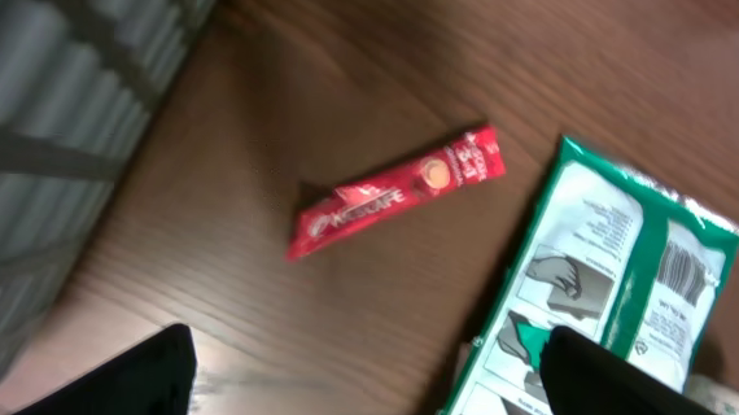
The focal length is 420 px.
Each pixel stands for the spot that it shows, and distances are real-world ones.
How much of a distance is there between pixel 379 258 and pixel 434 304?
49 mm

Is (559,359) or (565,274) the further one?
(565,274)

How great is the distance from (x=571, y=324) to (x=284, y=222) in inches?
7.27

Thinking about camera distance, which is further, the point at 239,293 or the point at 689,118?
the point at 689,118

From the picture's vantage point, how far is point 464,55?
0.944 ft

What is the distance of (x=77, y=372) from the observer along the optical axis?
0.751 ft

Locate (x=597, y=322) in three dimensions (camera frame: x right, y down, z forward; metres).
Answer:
(0.139, 0.070, 0.258)

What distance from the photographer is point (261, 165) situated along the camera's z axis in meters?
0.25

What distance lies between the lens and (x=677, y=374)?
264mm

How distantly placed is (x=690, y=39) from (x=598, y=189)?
170 millimetres

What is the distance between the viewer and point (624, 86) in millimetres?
318

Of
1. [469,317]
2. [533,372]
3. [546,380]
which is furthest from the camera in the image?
[469,317]

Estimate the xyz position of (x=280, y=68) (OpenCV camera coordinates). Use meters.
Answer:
(-0.055, -0.086, 0.258)

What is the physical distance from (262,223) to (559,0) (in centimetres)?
26.6

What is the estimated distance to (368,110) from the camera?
0.27m

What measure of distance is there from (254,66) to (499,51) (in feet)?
0.55

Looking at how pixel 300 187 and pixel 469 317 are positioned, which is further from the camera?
pixel 469 317

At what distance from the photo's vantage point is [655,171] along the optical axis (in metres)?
0.32

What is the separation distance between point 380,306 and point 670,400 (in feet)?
0.70

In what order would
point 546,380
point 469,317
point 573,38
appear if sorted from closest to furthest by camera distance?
point 546,380, point 469,317, point 573,38

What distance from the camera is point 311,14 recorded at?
264mm

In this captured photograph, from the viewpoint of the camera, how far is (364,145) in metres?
0.27

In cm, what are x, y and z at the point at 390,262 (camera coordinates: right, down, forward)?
(1.4, 3.5, 27.2)
